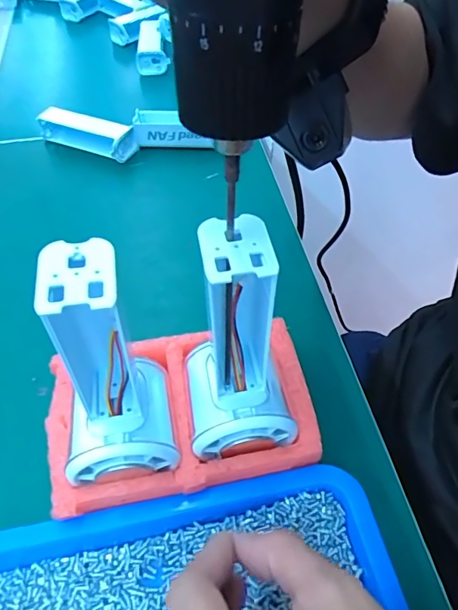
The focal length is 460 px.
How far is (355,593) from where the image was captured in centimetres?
15.2

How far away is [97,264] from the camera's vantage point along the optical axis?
159mm

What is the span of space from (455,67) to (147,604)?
12.88 inches

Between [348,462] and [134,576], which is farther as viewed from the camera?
[348,462]

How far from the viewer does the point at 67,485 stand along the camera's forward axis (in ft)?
0.757

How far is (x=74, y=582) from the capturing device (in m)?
0.233

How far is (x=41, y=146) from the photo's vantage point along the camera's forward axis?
1.648 feet

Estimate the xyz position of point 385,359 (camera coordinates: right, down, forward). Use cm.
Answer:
(13.9, 4.9, 40.8)

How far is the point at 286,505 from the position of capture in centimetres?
24.7

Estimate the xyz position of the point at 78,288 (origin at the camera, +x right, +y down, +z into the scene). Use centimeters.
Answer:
(-5.0, -0.5, 15.3)

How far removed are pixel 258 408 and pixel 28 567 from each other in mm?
146

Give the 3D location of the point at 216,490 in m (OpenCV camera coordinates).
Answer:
(-0.007, 0.099, 0.245)

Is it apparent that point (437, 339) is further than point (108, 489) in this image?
Yes

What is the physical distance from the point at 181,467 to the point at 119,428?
0.041 m

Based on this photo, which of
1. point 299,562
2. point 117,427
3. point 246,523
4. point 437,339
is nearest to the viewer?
point 299,562

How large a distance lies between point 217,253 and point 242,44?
7.2cm

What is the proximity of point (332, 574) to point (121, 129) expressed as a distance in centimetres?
44.8

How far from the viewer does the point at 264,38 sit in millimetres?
108

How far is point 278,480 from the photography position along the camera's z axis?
247 mm

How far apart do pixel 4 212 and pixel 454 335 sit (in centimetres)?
39.2

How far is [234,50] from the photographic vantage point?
0.108 m

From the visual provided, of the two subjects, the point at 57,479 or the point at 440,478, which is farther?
the point at 440,478

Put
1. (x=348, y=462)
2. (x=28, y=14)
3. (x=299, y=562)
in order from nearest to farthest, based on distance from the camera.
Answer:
(x=299, y=562), (x=348, y=462), (x=28, y=14)
